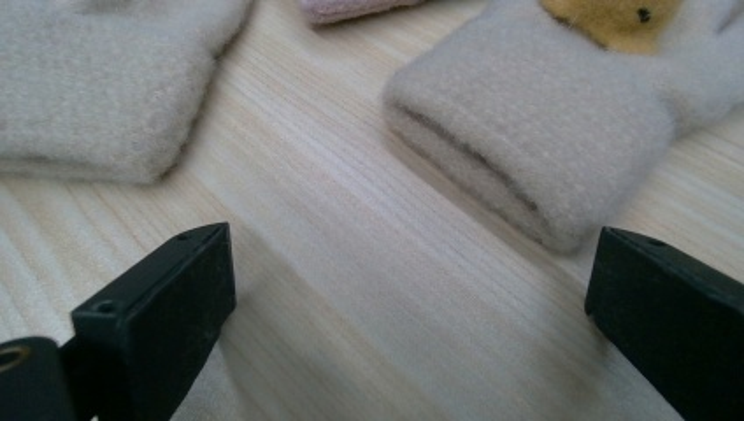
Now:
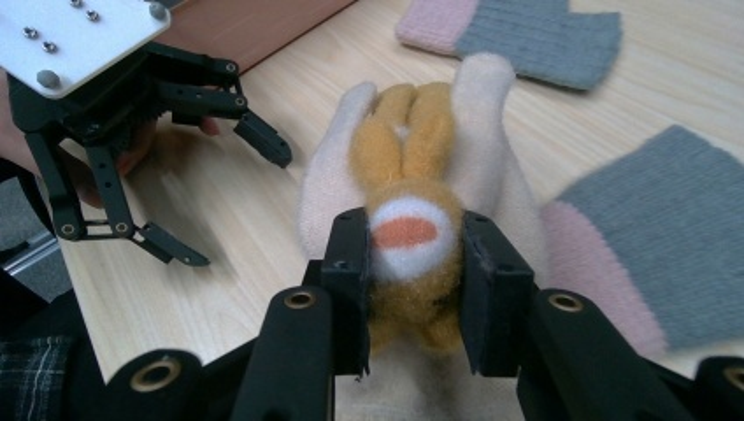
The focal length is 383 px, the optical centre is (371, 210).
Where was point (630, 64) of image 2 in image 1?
out of view
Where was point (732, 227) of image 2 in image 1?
out of view
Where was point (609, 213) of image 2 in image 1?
out of view
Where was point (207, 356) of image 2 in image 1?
out of view
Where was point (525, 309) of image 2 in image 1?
on the gripper
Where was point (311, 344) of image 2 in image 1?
on the gripper
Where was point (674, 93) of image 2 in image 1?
out of view
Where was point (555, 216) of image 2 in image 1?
out of view
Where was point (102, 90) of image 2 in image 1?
out of view
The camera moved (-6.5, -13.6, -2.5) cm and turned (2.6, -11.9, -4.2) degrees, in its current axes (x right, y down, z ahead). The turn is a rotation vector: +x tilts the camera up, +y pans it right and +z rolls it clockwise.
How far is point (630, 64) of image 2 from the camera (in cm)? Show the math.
In image 1: out of view, so can't triangulate
Depth by eye ≈ 25.8 cm
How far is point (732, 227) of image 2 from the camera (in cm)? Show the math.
In image 1: out of view, so can't triangulate
Depth by eye ≈ 18.3 cm
